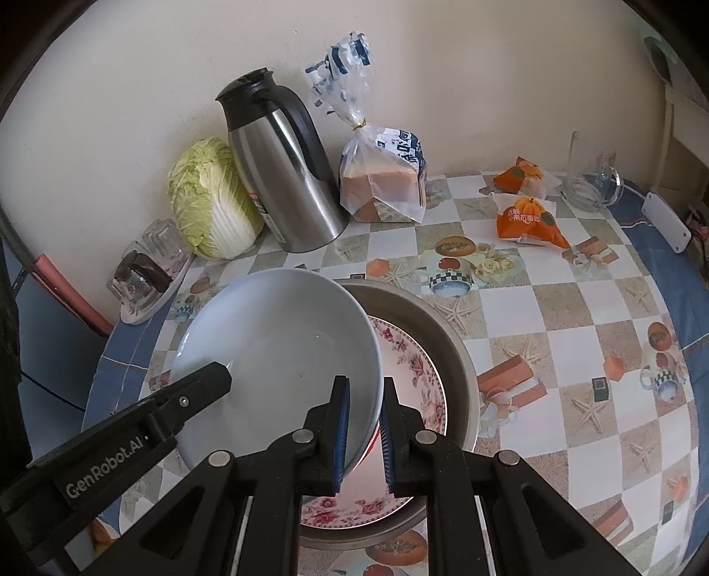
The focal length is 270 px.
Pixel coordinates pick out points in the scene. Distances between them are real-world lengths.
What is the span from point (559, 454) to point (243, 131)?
488mm

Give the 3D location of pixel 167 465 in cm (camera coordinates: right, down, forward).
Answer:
(-25.9, 20.7, 25.5)

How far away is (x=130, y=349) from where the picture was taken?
414mm

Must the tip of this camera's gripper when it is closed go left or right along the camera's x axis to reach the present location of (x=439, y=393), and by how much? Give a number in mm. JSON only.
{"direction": "right", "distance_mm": 58}

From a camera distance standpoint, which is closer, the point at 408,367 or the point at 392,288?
the point at 408,367

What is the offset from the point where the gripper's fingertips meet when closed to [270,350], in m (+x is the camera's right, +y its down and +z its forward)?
(-0.052, -0.015, 0.020)

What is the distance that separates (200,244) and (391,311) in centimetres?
34.4

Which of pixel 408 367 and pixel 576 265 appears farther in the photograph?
pixel 576 265

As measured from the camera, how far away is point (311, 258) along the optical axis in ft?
1.293

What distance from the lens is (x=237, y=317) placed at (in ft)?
0.480

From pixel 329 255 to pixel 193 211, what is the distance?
0.225 metres

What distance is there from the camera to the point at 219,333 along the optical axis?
0.144m

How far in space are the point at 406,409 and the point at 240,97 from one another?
1.180 feet

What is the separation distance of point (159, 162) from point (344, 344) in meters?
0.626

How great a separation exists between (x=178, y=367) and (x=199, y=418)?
0.031 metres

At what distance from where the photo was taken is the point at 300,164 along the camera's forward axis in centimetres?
31.1

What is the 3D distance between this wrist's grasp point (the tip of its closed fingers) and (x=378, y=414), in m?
0.032

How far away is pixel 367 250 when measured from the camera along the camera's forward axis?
0.369 metres

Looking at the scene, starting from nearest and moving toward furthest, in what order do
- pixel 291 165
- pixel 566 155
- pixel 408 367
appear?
pixel 408 367 → pixel 291 165 → pixel 566 155

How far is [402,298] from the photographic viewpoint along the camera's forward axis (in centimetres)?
23.9

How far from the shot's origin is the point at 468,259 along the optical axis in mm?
314

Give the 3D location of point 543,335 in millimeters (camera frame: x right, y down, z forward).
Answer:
(191, 24, 234)

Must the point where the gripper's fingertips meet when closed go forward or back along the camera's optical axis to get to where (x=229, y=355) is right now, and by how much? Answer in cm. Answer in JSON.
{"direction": "forward", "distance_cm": 1.9}

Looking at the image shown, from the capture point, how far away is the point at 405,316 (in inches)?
9.37

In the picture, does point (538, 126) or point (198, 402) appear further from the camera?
point (538, 126)

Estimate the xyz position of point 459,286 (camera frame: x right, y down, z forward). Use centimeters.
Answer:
(11.5, -3.0, 29.6)

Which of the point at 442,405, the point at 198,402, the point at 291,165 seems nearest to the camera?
the point at 198,402
